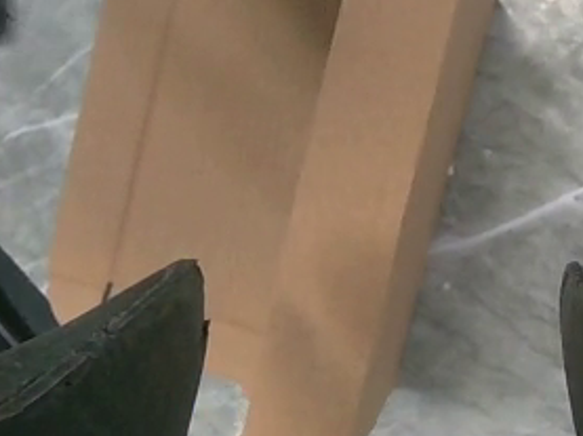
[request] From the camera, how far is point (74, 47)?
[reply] I'd estimate 304 millimetres.
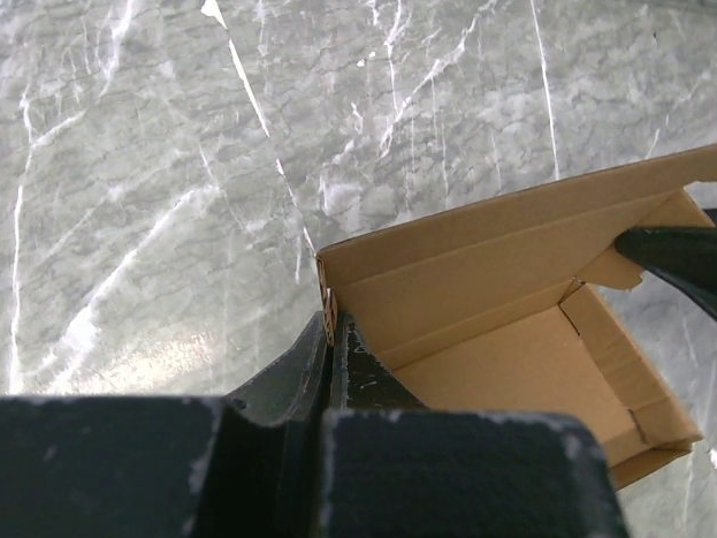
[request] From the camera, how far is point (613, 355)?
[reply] I'd estimate 231 millimetres.
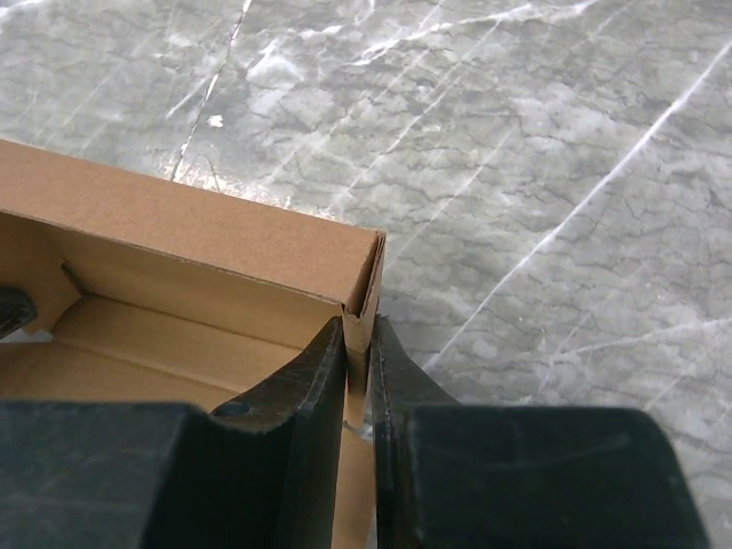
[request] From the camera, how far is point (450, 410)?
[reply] I'd estimate 34 millimetres.
